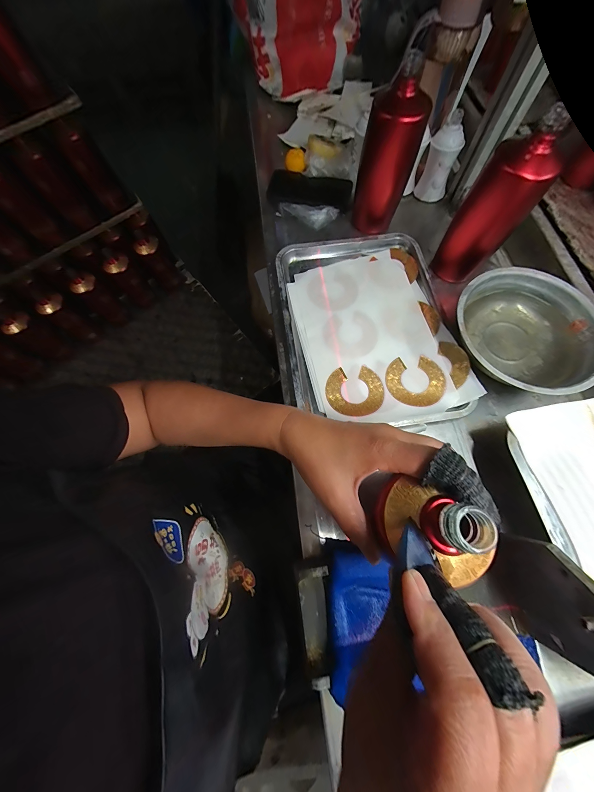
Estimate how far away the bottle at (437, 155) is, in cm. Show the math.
Endpoints: (460, 109), (424, 202)
Physical span ~ 18.4 cm
Apparent span = sqrt((460 - 424)**2 + (202 - 109)**2) = 100 px
Focal length ~ 260 px
Distance = focal length * physical span / apparent span = 260 * 18.4 / 100 = 47.8 cm
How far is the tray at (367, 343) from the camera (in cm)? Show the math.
Endpoints: (363, 237), (403, 429)
Physical span ~ 31.1 cm
Apparent span = sqrt((403 - 363)**2 + (429 - 237)**2) = 196 px
Distance = focal length * physical span / apparent span = 260 * 31.1 / 196 = 41.3 cm
